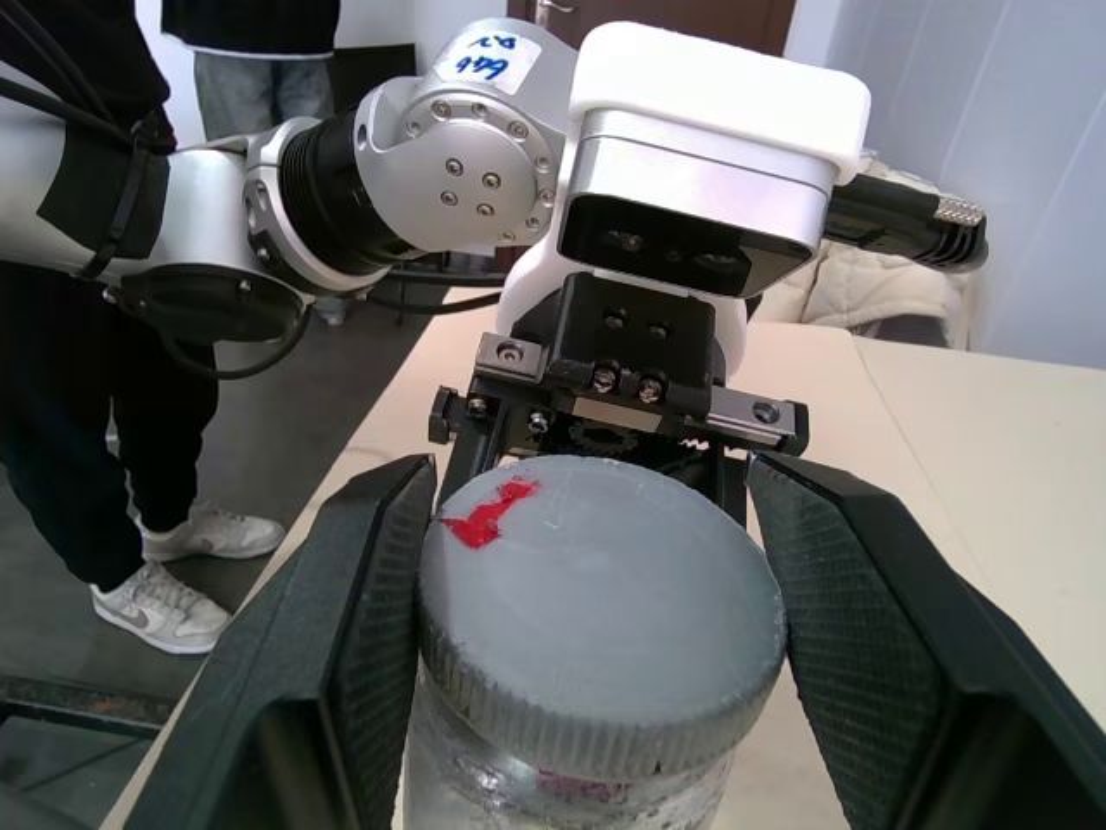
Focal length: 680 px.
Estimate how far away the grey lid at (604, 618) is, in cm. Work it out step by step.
Physical span: about 4.4 cm
Opposite edges: (424, 618), (781, 618)
Apparent span = 781 - 424 = 357 px
Distance from the camera = focal length * physical span / apparent span = 680 * 4.4 / 357 = 8.4 cm
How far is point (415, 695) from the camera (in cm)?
8.8
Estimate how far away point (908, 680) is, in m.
0.062
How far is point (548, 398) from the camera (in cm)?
15.3
